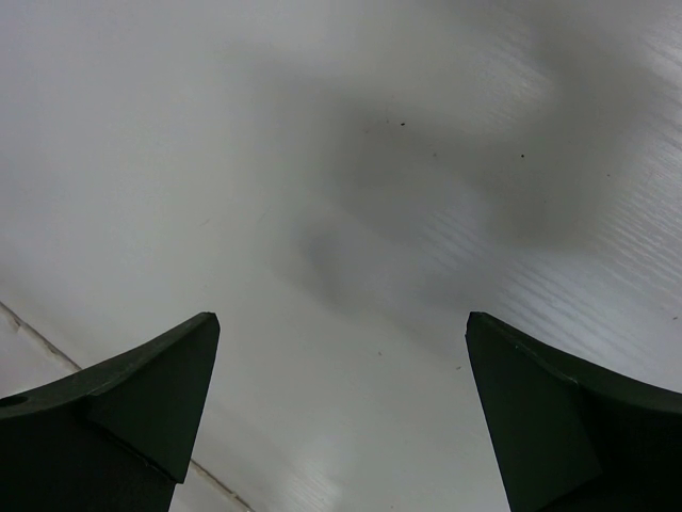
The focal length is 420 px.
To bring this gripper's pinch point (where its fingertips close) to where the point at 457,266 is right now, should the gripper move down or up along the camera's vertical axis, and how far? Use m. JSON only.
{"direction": "up", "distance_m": 0.019}

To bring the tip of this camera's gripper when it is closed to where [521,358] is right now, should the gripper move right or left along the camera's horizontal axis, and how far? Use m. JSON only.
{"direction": "right", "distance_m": 0.046}

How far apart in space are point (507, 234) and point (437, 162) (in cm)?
4.0

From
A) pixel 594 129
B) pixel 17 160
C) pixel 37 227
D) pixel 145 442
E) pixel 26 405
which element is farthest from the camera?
pixel 37 227

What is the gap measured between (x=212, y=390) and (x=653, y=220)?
0.921ft

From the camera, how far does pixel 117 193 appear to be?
26.0cm

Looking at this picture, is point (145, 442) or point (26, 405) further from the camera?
point (145, 442)

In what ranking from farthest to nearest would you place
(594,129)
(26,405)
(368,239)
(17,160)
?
1. (17,160)
2. (368,239)
3. (594,129)
4. (26,405)

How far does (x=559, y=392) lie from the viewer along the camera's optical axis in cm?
8.5

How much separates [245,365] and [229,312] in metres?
0.04

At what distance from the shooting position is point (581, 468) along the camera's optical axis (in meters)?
0.08

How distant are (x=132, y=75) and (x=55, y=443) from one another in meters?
0.21

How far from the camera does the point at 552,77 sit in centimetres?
13.8

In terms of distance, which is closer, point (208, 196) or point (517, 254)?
point (517, 254)

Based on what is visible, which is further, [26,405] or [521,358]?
[521,358]

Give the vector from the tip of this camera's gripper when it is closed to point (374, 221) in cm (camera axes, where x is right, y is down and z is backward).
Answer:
(1.4, -3.9, -4.0)

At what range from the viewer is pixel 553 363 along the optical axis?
9.5 cm

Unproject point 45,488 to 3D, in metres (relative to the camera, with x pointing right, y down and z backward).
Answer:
(-0.047, 0.035, -0.065)

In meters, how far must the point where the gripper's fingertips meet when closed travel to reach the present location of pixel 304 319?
0.09

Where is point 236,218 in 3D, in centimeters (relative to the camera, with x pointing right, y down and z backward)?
(-6.0, -2.3, -22.4)

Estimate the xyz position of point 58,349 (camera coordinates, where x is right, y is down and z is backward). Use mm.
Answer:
(-273, 83, -390)

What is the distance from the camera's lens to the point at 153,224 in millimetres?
256

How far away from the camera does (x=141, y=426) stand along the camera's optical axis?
9.3cm

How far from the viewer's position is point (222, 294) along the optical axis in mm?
255

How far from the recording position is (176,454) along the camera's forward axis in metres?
0.11

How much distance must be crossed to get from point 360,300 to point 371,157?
7.1 cm

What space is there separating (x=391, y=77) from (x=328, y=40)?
0.099ft
